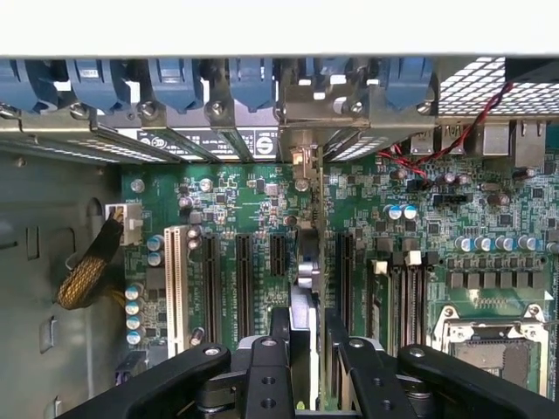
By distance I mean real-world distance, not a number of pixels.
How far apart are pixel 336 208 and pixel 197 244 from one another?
8.7 cm

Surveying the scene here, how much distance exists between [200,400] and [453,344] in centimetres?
18.3

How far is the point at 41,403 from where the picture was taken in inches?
5.80

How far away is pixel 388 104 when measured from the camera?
97mm

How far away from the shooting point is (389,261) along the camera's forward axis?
20.2 cm

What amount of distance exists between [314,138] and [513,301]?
0.185 m

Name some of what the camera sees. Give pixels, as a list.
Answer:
- gpu (307,261)

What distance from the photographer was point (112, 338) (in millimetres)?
204

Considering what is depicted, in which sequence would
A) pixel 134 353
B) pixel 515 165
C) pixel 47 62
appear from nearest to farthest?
pixel 47 62 < pixel 515 165 < pixel 134 353

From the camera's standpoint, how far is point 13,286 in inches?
5.23

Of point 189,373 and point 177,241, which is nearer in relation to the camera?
point 189,373

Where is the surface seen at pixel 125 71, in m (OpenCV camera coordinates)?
(-0.041, -0.038, 0.091)

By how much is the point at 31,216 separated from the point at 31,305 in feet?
0.122

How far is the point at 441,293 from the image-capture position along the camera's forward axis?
216mm

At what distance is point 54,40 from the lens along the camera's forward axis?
0.057 meters

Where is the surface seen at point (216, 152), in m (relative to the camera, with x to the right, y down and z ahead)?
(-0.031, -0.030, 0.168)

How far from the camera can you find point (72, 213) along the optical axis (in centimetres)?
17.2

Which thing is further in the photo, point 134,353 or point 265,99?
point 134,353
